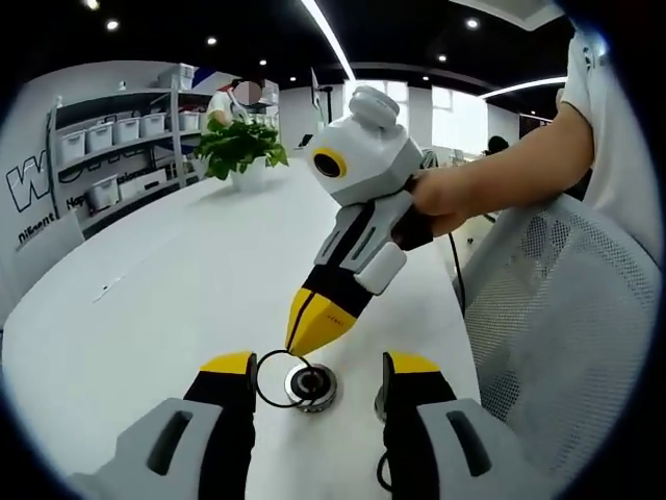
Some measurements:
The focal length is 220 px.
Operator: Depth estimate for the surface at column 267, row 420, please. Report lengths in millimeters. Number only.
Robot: 136
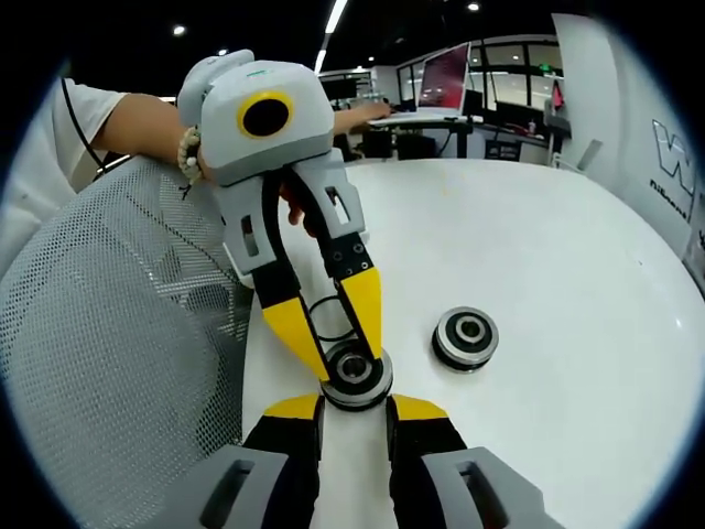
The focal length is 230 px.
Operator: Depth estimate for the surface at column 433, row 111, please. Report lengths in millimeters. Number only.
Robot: 551
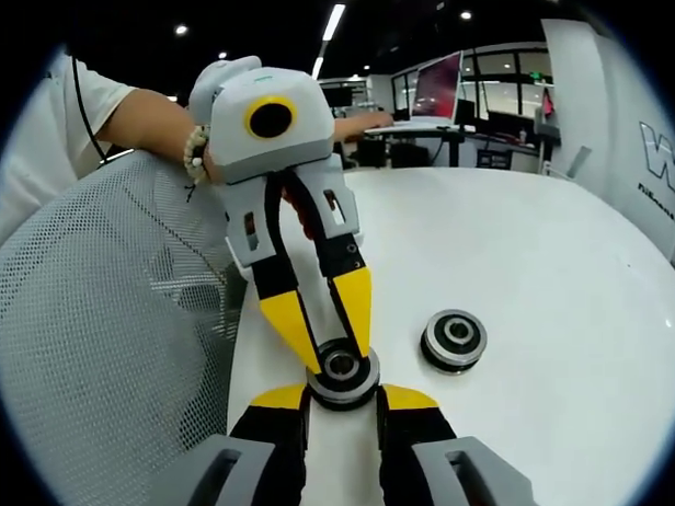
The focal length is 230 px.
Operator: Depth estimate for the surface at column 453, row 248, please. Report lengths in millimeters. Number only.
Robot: 227
